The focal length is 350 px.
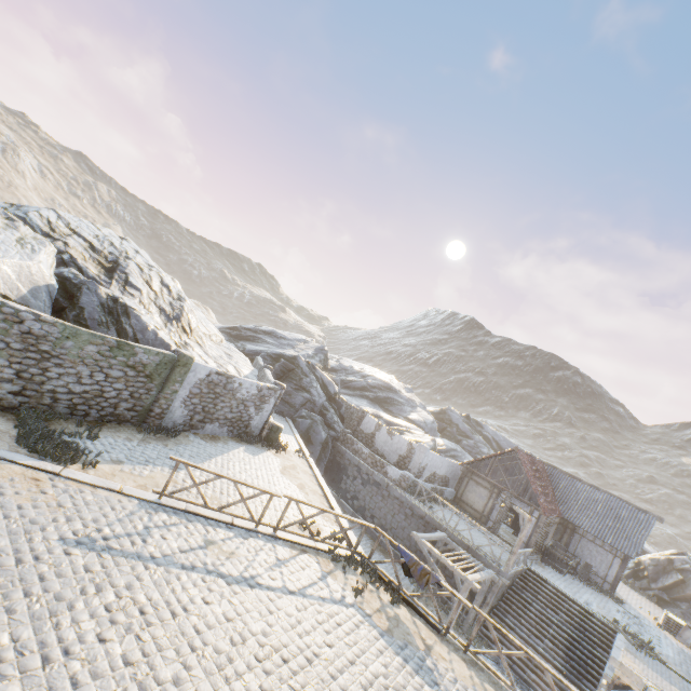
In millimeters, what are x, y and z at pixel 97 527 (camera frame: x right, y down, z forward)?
(-5455, 4005, 7605)

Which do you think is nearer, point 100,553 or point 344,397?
point 100,553

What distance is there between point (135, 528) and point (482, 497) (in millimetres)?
23194

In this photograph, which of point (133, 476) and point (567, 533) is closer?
point (133, 476)

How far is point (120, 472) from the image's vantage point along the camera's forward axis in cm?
990

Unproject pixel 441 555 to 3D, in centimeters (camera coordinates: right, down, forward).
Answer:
(446, 981, 1614)

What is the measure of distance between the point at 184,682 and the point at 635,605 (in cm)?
3134

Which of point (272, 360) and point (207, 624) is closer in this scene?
point (207, 624)

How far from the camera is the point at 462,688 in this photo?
827 cm

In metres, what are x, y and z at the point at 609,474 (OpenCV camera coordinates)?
(58.12, 28.40, 76.06)

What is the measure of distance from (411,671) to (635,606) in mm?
25682

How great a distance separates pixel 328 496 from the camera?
15391mm

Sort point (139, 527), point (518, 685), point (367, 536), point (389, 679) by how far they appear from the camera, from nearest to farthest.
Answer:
1. point (389, 679)
2. point (139, 527)
3. point (518, 685)
4. point (367, 536)

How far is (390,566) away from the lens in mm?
19500

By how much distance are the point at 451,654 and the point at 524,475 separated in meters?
16.9

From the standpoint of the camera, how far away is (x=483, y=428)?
4528 centimetres

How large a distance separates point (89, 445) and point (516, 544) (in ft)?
63.0

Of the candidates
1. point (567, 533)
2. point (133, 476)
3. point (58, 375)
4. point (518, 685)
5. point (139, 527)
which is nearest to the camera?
point (139, 527)

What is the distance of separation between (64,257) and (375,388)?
98.1 ft

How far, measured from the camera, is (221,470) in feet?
43.0

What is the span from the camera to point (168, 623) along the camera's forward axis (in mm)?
6277

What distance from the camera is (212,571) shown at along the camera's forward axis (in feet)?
26.2

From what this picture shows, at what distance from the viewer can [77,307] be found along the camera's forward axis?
13219mm
